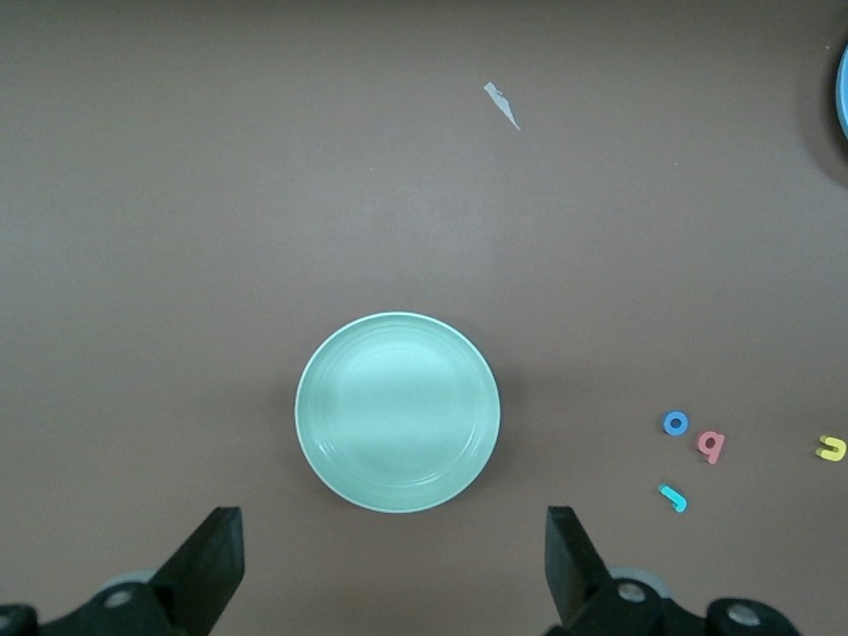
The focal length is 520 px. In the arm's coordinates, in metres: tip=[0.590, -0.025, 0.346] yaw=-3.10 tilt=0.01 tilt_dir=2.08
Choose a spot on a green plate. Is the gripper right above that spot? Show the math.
Green plate: at (399, 404)
Going straight down, the gripper lands at: (416, 351)
Error right in the picture ≈ -0.017 m
Error up in the picture ≈ -0.053 m
Picture right, in the arm's axes = (cos(yaw), sin(yaw)) = (cos(-3.10), sin(-3.10)) = (-0.999, -0.042)
Picture up, in the arm's axes = (-sin(yaw), cos(yaw)) = (0.042, -0.999)
Move = error right × picture right + error up × picture up = -0.017 × (-0.999, -0.042) + (-0.053) × (0.042, -0.999) = (0.015, 0.054) m
New position = tip + move = (0.590, -0.025) + (0.015, 0.054) = (0.605, 0.029) m
Length of the move = √(0.015² + 0.054²) = 0.056 m
Lined up (within 0.02 m)? 0.056 ≥ 0.02, so no
